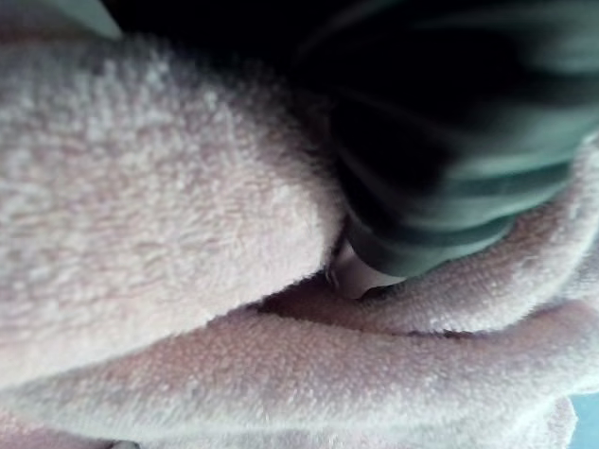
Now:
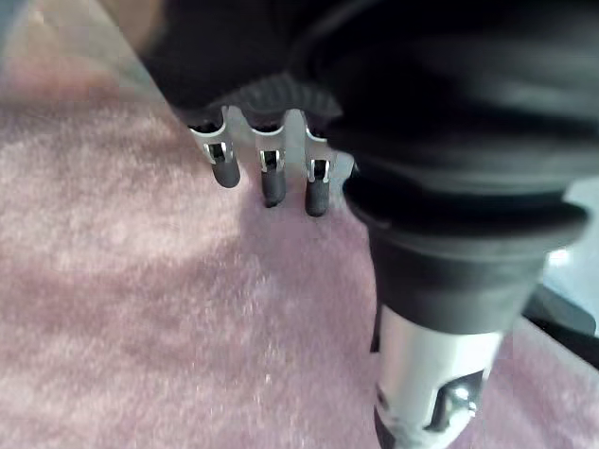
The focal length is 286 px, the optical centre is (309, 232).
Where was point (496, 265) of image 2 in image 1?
moved
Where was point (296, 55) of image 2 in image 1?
moved
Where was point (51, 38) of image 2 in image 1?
out of view
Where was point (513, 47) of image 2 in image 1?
on the gripper
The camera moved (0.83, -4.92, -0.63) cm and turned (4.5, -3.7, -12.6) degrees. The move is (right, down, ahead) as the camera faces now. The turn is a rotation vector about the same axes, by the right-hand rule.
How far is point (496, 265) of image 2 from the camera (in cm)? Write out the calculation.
Same point in image 1: it moved, so can't triangulate
Estimated depth ~ 6.3 cm
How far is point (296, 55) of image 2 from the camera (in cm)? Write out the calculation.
Same point in image 1: it moved, so can't triangulate
Estimated depth ~ 8.2 cm
